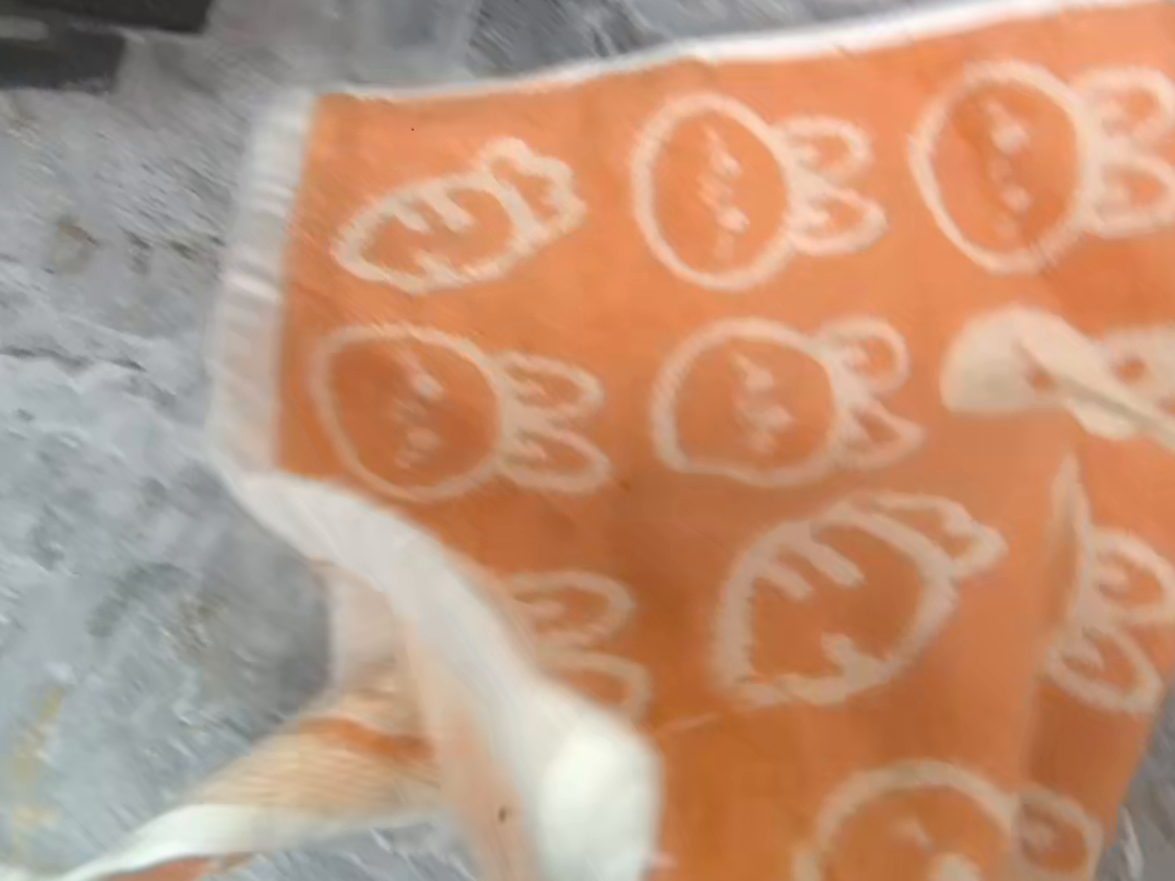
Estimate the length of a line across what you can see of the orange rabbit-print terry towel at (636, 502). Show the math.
Actual size ≈ 23.9 cm
Edge pixels: (218, 335), (1158, 711)
Apparent size = √((1158 - 218)² + (711 - 335)²) = 1012 px
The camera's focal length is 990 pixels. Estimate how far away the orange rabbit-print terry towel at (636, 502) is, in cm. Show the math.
Distance from the camera = focal length · actual size / apparent size = 990 · 23.9 / 1012 = 23.4 cm
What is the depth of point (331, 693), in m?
0.226
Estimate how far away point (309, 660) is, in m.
0.230
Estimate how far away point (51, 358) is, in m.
0.251
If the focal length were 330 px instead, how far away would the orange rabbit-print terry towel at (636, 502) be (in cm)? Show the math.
Distance from the camera = focal length · actual size / apparent size = 330 · 23.9 / 1012 = 7.8 cm
